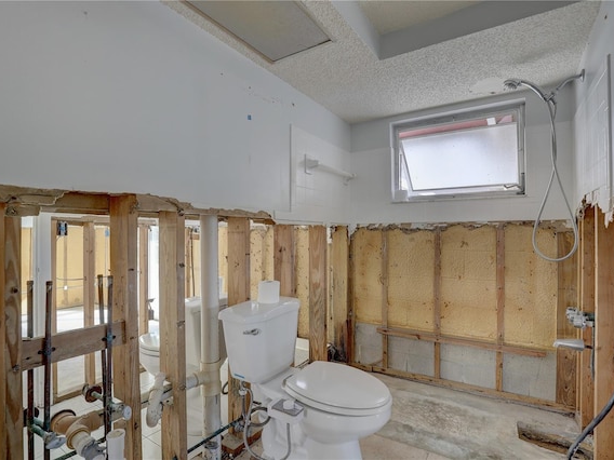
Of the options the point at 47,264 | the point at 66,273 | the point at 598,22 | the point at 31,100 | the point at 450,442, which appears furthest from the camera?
the point at 66,273

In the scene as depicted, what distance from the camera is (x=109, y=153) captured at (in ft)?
4.06

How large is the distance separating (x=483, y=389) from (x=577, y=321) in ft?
3.64

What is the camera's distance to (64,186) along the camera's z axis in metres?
1.14

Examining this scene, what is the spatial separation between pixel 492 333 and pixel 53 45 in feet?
9.89

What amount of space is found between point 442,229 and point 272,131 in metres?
1.59

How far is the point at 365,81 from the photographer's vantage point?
208cm

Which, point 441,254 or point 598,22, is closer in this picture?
point 598,22

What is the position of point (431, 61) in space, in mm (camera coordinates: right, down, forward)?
(721, -974, 1814)

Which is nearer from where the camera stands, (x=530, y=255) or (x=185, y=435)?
(x=185, y=435)

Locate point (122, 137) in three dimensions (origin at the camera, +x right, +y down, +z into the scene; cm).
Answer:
(-72, -36, 127)

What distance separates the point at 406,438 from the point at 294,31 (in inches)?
94.8

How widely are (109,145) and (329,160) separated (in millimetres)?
1702

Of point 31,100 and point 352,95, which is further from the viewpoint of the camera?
point 352,95

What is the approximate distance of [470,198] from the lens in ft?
8.08

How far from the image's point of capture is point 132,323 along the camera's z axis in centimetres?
133

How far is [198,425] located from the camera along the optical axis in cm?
212

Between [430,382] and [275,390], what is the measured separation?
5.26 feet

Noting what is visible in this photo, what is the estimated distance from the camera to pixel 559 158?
2.18m

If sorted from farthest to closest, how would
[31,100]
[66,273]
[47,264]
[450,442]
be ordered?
[66,273], [47,264], [450,442], [31,100]

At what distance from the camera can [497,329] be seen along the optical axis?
2.41 m

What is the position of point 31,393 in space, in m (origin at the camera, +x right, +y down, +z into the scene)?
(-0.92, 0.55, 1.09)

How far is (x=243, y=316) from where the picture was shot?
1.64m
